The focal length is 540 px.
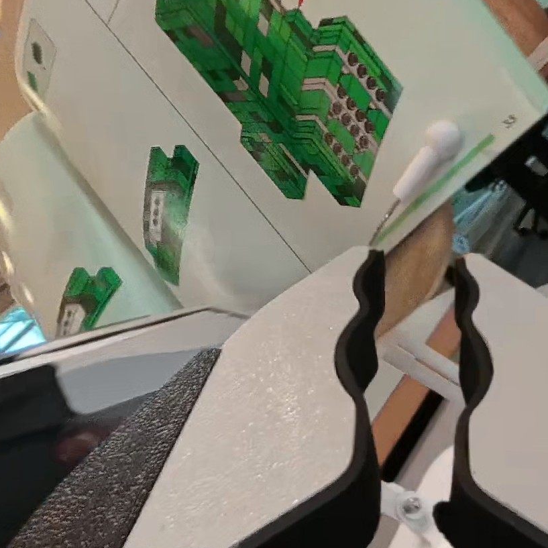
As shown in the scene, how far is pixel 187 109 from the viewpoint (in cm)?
22.2

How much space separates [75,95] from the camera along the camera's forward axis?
0.262 metres

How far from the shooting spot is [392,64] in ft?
0.527

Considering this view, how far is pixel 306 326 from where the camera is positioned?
0.100 metres

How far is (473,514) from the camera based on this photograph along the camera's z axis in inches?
2.53

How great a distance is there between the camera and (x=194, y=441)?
0.081m

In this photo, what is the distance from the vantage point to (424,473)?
1.411ft
